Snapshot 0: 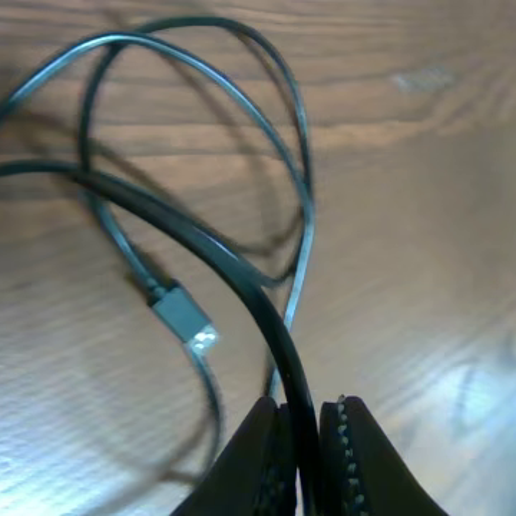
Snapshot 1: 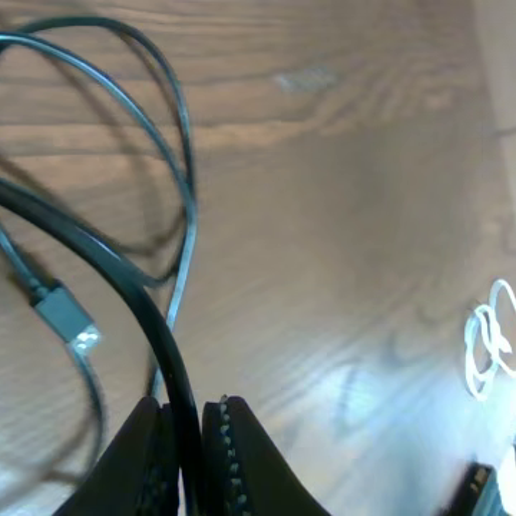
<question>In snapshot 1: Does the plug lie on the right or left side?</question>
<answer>Left.</answer>
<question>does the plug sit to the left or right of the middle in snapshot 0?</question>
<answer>Left.</answer>
